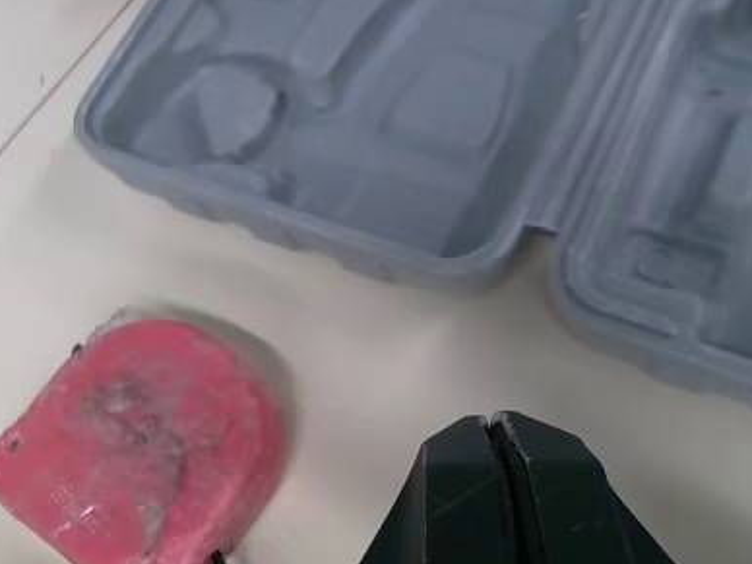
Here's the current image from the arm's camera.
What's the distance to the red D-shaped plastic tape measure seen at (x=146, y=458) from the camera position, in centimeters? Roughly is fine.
16 cm.

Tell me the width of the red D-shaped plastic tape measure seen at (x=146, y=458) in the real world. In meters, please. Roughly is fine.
0.06 m.

